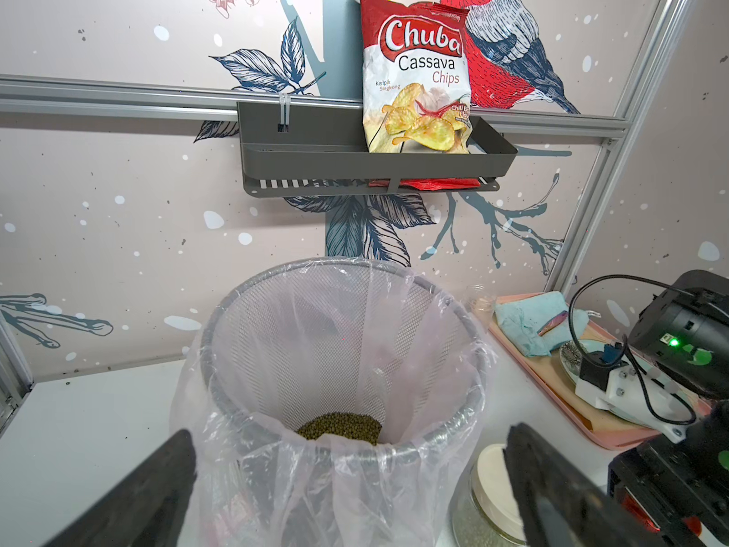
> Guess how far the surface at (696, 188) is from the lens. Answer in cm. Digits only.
62.3
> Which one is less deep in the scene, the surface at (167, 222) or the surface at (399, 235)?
surface at (167, 222)
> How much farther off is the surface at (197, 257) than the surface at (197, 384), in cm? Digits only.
33.5
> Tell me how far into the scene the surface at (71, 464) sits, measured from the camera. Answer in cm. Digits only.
39.2
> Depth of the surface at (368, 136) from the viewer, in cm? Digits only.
44.9
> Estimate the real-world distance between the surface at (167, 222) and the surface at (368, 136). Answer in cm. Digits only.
35.4
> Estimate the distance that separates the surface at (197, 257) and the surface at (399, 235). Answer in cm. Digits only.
40.5
